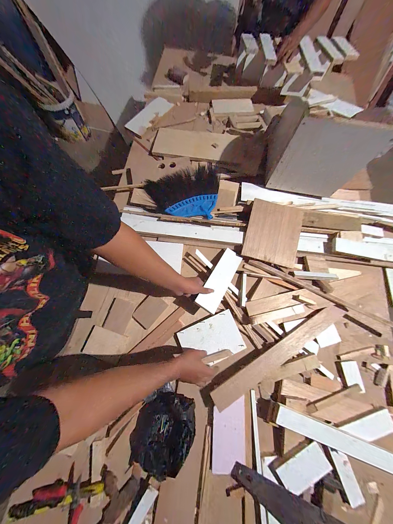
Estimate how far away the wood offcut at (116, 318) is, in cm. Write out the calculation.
Endpoints: (125, 300), (112, 332)
True size: about 13.1 cm
Apparent size = sqrt((125 - 112)^2 + (332 - 300)^2) = 35 px
Focal length: about 170 px
Distance = focal length * true size / apparent size = 170 * 13.1 / 35 = 63.6 cm
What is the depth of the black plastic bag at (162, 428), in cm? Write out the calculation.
Endpoints: (181, 393), (147, 474)
True size: about 26.4 cm
Apparent size = sqrt((181 - 147)^2 + (474 - 393)^2) = 88 px
Distance = focal length * true size / apparent size = 170 * 26.4 / 88 = 51.0 cm
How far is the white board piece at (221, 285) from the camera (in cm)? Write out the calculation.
Endpoints: (235, 252), (201, 308)
True size: about 24.4 cm
Apparent size = sqrt((235 - 201)^2 + (308 - 252)^2) = 66 px
Distance = focal length * true size / apparent size = 170 * 24.4 / 66 = 62.8 cm
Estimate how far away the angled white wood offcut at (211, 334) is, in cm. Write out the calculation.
Endpoints: (181, 347), (236, 323)
True size: about 21.5 cm
Apparent size = sqrt((236 - 181)^2 + (347 - 323)^2) = 60 px
Distance = focal length * true size / apparent size = 170 * 21.5 / 60 = 60.9 cm
